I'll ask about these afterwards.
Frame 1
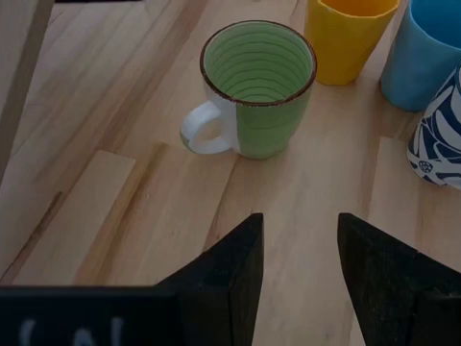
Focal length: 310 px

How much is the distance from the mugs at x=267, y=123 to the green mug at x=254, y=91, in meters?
0.068
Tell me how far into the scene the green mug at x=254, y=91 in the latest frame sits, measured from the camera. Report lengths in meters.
0.288
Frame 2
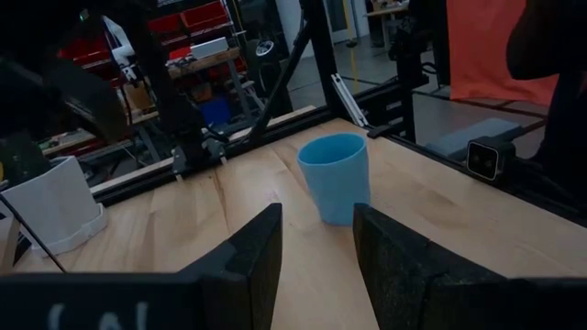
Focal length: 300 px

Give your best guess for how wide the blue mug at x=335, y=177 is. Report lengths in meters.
0.078
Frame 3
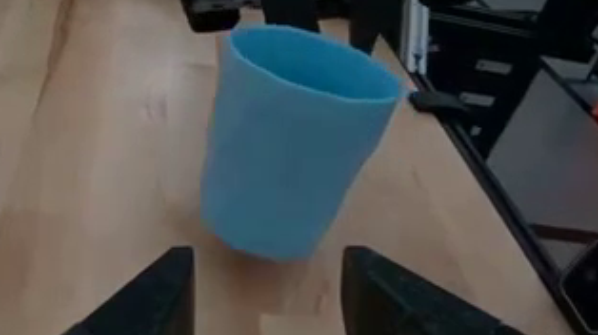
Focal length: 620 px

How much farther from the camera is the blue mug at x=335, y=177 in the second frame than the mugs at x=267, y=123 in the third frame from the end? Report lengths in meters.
0.112
